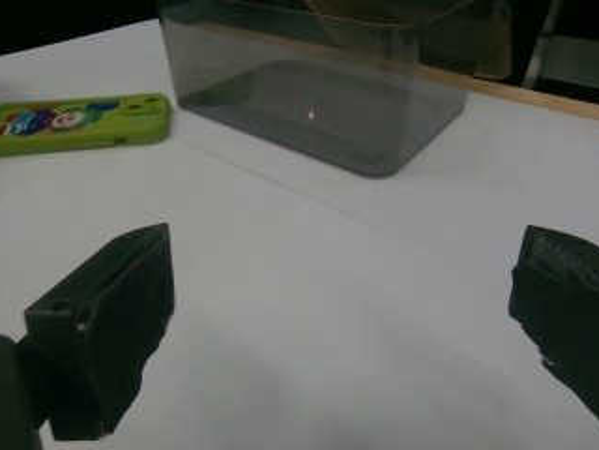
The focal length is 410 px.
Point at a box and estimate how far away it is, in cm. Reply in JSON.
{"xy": [294, 70], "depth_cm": 27.3}
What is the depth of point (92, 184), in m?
0.28
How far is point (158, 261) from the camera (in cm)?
8.3
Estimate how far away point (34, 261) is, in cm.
22.1
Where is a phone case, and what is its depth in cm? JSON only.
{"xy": [73, 124], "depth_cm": 32.5}
